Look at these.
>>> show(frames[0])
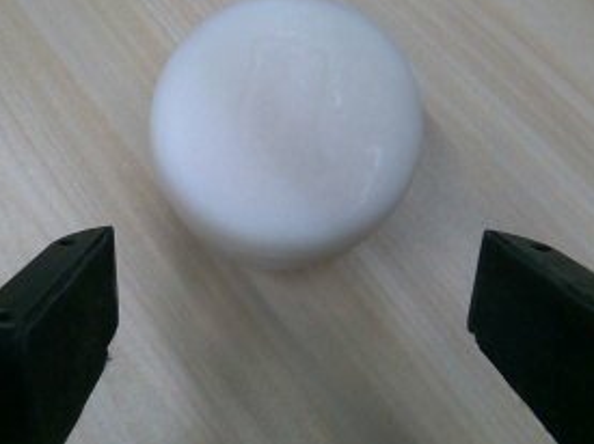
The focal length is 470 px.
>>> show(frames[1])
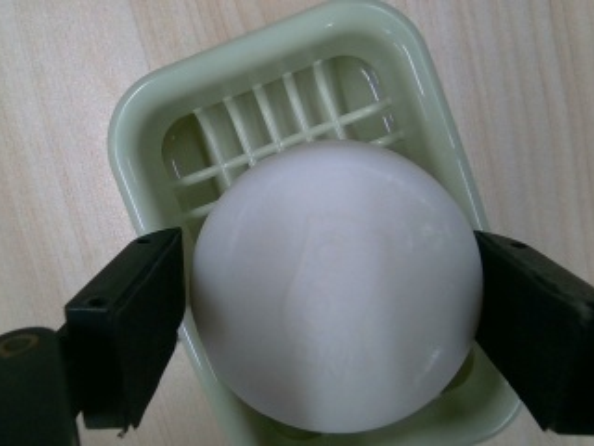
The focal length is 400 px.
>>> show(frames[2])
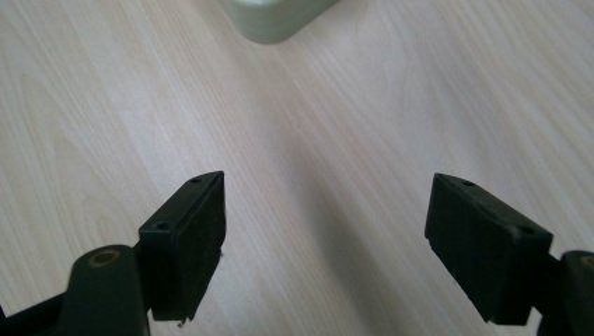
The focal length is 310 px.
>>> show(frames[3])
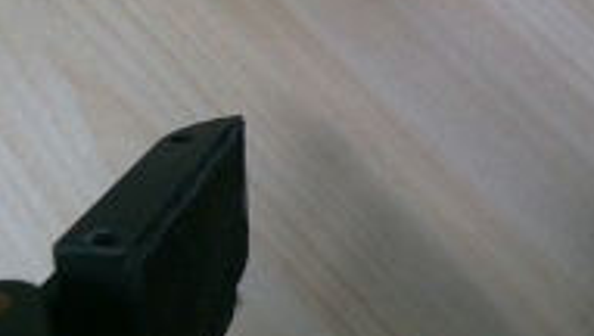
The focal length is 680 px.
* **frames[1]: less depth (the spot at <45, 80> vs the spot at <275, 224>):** the spot at <275, 224>
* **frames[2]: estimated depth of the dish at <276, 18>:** 143 mm
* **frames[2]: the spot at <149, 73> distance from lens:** 168 mm
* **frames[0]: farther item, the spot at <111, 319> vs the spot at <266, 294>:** the spot at <266, 294>
